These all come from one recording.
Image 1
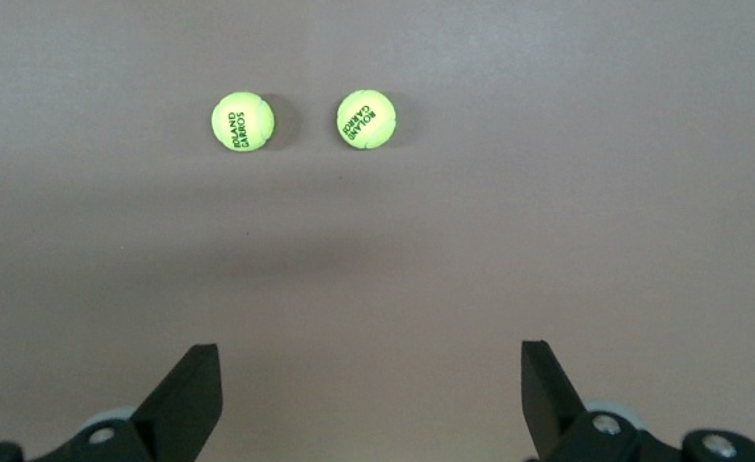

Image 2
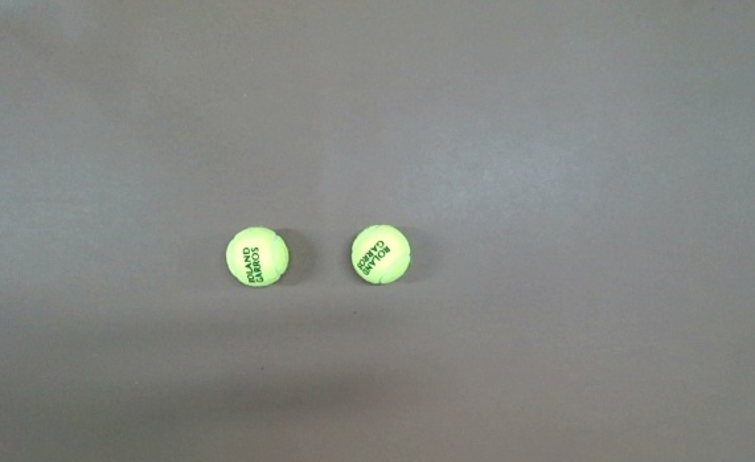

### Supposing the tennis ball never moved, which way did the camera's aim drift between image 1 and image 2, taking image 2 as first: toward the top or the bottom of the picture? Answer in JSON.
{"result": "the bottom"}

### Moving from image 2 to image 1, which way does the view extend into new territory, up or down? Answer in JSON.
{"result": "down"}

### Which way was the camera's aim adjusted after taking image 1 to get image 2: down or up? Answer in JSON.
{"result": "up"}

